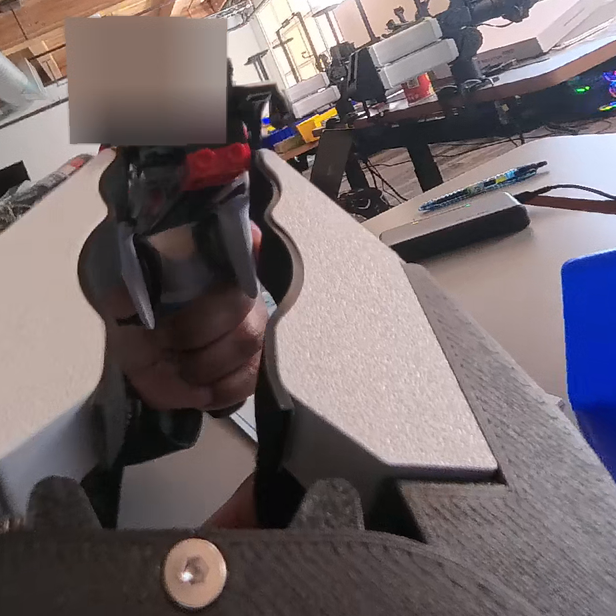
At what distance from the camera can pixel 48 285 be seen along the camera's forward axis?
0.269 feet

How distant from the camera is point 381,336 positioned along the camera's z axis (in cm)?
8.8

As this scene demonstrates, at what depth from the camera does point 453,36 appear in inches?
51.05

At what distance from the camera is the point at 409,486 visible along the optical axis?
71 mm

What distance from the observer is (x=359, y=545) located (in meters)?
0.061

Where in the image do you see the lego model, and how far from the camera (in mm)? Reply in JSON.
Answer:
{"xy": [219, 167], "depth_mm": 128}

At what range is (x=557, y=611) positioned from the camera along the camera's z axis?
0.213 feet

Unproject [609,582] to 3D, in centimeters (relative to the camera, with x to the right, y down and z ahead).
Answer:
(2.9, 2.6, 6.8)

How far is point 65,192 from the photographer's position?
0.102 meters

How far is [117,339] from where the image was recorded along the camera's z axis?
0.957 ft
